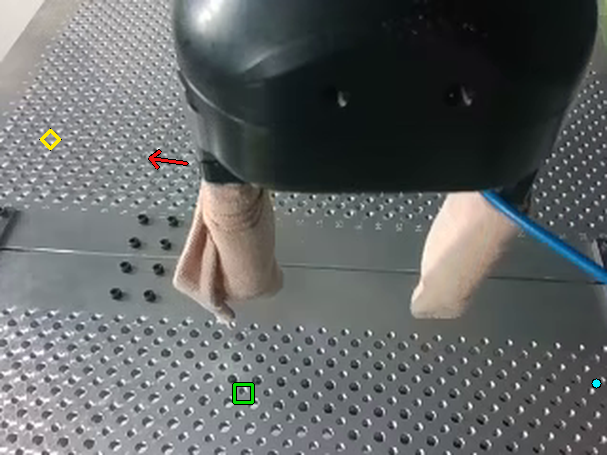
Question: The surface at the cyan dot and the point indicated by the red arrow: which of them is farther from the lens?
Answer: point indicated by the red arrow

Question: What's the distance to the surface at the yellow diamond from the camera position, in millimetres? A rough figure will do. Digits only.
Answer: 667

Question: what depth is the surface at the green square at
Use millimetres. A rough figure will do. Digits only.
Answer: 466

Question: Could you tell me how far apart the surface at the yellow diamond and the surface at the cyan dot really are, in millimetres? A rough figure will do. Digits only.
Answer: 608

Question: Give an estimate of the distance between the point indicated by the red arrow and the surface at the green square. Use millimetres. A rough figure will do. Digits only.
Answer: 300

